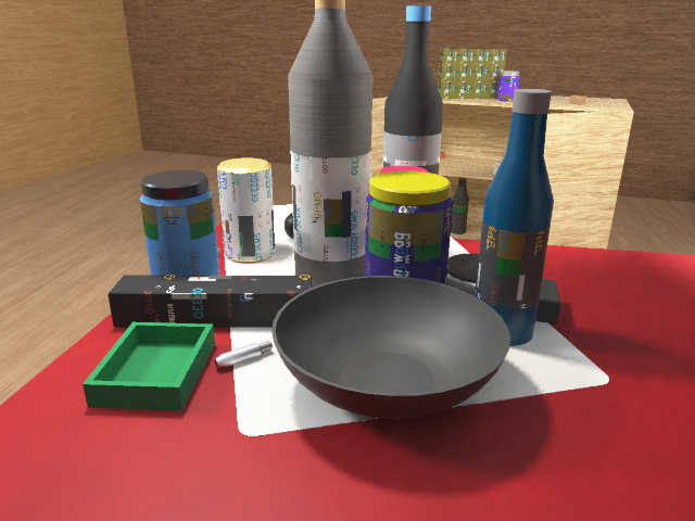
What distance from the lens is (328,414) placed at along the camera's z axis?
44.4 cm

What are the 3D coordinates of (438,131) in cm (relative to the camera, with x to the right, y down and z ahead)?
(11.7, -16.6, 72.9)

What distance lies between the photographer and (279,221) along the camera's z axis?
866 mm

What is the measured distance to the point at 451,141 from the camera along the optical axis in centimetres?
229.7

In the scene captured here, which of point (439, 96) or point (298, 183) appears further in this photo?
point (439, 96)

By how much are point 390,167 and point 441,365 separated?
29.2cm

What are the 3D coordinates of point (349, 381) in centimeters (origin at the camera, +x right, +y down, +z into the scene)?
(0.1, 10.2, 47.8)

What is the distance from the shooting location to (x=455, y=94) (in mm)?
2003

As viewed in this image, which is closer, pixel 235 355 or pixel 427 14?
pixel 235 355

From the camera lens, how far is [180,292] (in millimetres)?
554

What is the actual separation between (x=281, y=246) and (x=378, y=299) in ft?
0.85

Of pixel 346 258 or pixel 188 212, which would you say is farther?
pixel 346 258

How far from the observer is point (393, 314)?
0.55 meters

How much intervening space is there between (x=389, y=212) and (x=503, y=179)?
0.11 m

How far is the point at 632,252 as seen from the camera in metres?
0.76

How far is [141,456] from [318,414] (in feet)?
0.43

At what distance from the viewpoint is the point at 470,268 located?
696mm

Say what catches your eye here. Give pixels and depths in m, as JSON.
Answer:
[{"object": "plug", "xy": [242, 354], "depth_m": 0.505}, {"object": "can", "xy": [247, 210], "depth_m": 0.687}, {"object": "bottle", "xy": [330, 148], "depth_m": 0.574}, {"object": "tray", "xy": [151, 363], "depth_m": 0.505}]
